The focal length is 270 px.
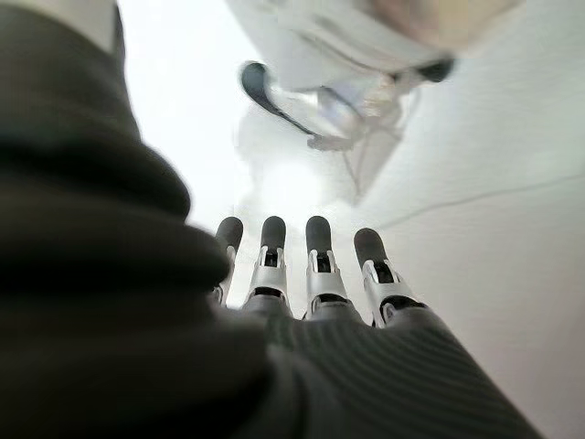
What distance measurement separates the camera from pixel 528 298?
1.097 ft

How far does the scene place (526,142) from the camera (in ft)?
0.962

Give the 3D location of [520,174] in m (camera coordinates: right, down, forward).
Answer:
(0.282, -0.055, 0.301)

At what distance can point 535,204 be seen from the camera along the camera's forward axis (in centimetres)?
30.8

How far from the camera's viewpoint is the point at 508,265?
1.070 feet

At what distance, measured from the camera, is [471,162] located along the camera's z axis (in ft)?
0.989

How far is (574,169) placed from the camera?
0.970 ft

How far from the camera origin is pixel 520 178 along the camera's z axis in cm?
30.2

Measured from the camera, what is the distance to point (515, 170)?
0.301m

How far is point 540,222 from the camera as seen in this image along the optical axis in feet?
1.025
